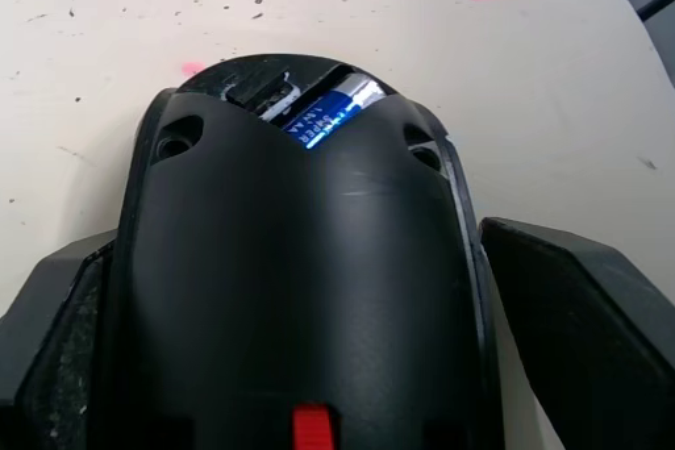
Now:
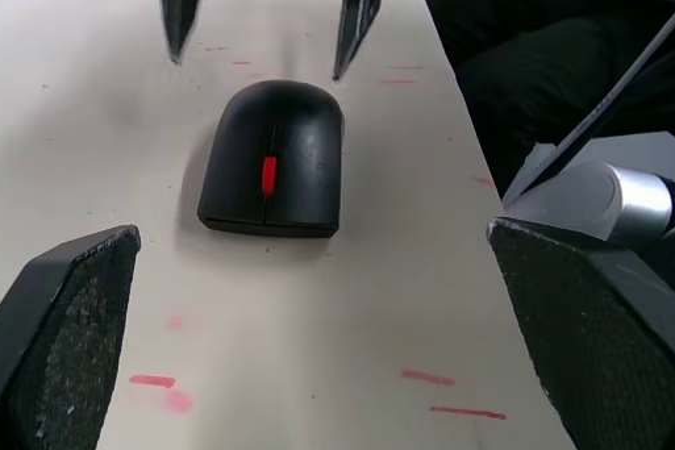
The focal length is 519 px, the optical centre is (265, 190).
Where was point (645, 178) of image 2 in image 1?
out of view
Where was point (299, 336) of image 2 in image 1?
out of view
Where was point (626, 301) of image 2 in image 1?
on the gripper
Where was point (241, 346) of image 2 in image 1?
out of view
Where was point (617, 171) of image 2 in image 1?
out of view
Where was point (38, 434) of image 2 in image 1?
on the gripper
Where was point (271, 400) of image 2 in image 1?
out of view
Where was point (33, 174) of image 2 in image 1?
out of view
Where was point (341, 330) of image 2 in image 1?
out of view
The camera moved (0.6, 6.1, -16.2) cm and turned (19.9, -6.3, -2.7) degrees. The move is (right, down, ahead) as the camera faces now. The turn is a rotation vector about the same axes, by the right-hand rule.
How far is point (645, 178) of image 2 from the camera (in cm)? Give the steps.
Same point in image 1: out of view, so can't triangulate
Estimated depth ≈ 37.9 cm
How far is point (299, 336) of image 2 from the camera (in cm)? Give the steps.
Same point in image 1: out of view, so can't triangulate
Estimated depth ≈ 18.0 cm
